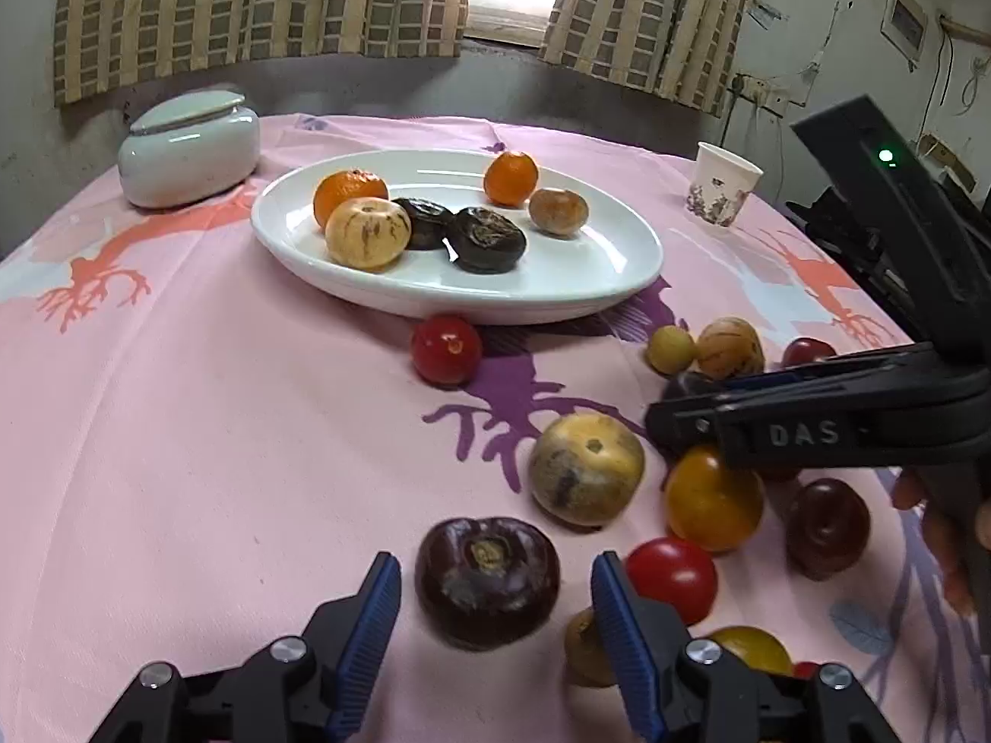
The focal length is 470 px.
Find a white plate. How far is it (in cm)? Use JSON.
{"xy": [584, 273], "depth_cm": 27.1}
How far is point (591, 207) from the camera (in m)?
0.32
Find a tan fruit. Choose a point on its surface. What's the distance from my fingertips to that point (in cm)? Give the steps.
Where the fingertips would meet: pixel (492, 563), depth ≈ 13.1 cm
Tan fruit: pixel (584, 465), depth ≈ 14.6 cm
Ahead = object depth - fingertip depth = 14.6 - 13.1 = 1.5 cm
Right of the fingertips ≈ 2.9 cm
Down from the fingertips ≈ -2.7 cm
Total distance = √(ahead² + right² + down²) = √(1.5² + 2.9² + (-2.7)²) = 4.2 cm
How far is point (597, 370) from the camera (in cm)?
21.8
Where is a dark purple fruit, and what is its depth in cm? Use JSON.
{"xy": [483, 238], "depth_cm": 23.4}
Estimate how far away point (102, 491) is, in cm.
12.8
